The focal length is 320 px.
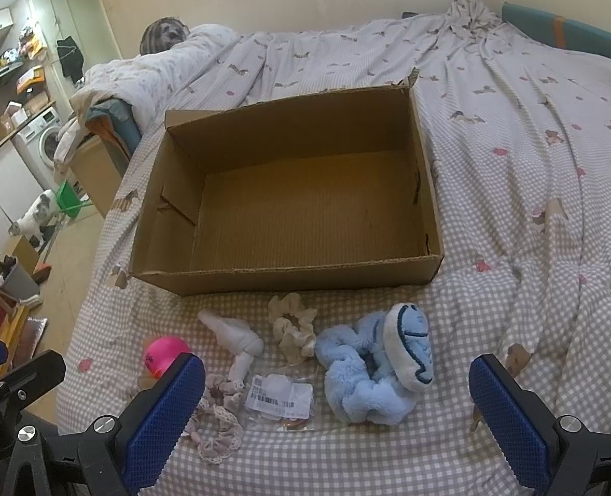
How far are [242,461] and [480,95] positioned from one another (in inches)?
29.60

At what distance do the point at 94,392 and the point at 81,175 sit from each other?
926 mm

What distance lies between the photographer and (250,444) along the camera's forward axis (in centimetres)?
21.7

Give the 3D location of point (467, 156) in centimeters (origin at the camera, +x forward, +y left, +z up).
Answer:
(39.6, -22.5, 13.4)

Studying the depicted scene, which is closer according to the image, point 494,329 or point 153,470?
point 153,470

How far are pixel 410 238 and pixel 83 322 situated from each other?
450 millimetres

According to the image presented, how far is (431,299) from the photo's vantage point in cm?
26.2

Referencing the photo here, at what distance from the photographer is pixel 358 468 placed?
18.7 centimetres

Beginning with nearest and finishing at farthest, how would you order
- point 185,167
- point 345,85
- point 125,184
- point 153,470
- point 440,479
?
point 153,470, point 440,479, point 185,167, point 125,184, point 345,85

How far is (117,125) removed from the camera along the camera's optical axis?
1.926 feet

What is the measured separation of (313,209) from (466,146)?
0.25 metres

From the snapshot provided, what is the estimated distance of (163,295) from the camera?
1.189 feet

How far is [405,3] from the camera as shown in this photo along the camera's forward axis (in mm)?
1322

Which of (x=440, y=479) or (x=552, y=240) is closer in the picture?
(x=440, y=479)

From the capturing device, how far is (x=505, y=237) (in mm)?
302

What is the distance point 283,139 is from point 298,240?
0.410 feet

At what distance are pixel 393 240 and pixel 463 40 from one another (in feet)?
4.08

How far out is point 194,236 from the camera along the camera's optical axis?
0.40 metres

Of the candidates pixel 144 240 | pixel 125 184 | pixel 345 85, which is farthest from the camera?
pixel 345 85

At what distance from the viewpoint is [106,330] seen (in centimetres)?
34.5

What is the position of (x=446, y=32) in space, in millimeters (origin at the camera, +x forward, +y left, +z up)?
(1104, -604, 996)

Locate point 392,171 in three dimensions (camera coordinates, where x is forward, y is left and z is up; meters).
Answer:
(0.367, -0.103, 0.093)

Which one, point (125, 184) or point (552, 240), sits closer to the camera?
point (552, 240)
